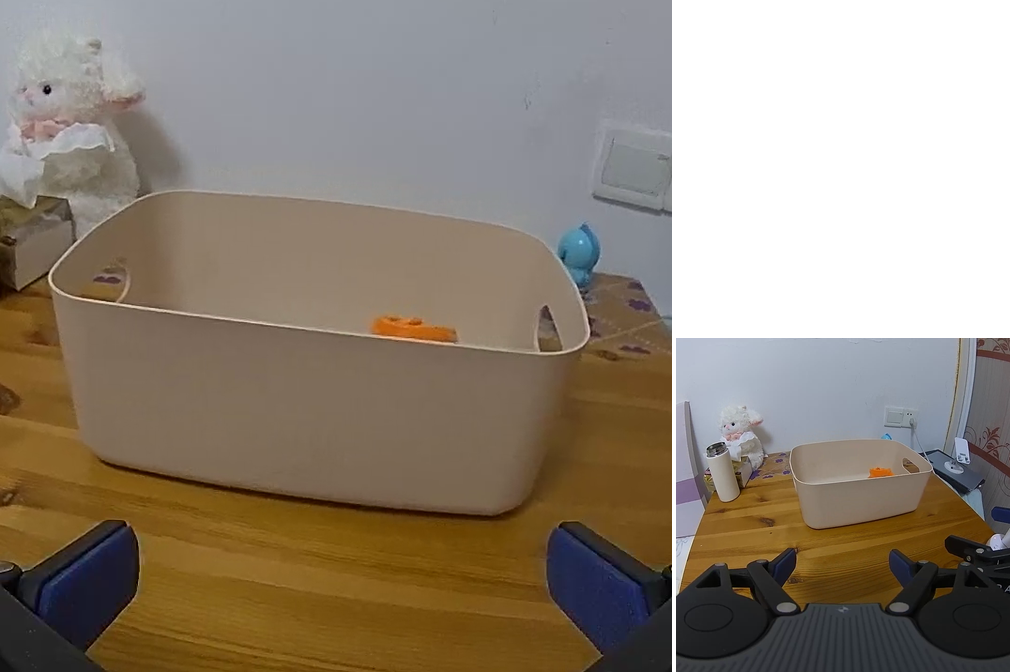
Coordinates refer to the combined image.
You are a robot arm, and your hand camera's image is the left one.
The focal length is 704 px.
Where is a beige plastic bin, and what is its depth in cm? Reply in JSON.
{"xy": [320, 423], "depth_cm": 35.2}
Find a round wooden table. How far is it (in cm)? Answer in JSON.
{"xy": [357, 583], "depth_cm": 34.8}
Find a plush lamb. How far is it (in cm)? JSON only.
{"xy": [76, 132], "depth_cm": 64.0}
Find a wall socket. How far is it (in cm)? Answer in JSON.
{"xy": [668, 170], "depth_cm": 70.5}
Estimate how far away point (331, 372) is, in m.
0.333
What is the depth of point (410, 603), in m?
0.339
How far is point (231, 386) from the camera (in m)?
0.343
